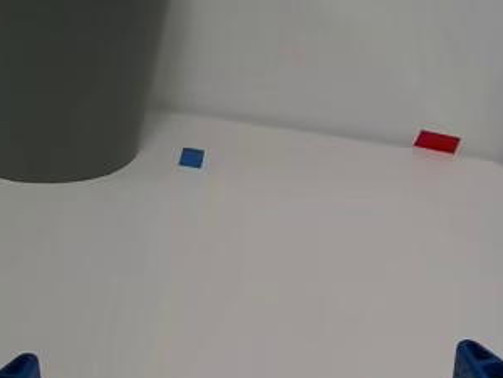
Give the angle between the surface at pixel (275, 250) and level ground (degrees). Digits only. 0
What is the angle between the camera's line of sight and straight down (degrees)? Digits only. 64
